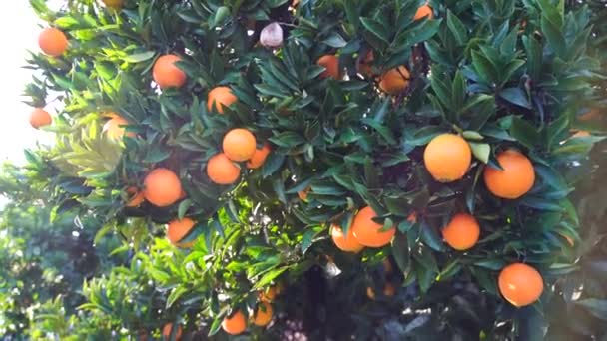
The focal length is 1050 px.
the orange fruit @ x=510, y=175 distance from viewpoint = 1.6 m.
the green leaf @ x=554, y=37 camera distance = 1.6 m.
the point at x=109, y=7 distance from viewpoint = 1.9 m.
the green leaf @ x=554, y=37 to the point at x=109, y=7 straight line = 0.8 m.
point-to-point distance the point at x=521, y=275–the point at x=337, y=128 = 0.4 m.
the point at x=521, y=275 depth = 1.6 m.
